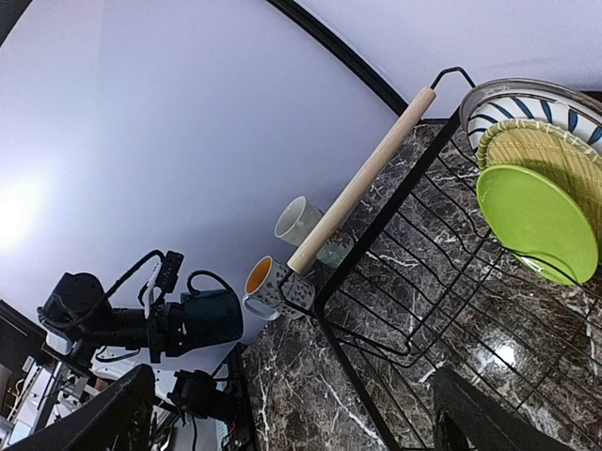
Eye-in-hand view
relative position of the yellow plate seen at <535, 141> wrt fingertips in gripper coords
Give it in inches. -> right by 8 inches, then up by 2 inches, then forward by 6 inches
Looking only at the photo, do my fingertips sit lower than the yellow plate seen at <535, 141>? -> yes
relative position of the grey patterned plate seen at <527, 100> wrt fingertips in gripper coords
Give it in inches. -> right by 7 inches, then up by 4 inches, then forward by 6 inches
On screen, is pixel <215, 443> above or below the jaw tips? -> below
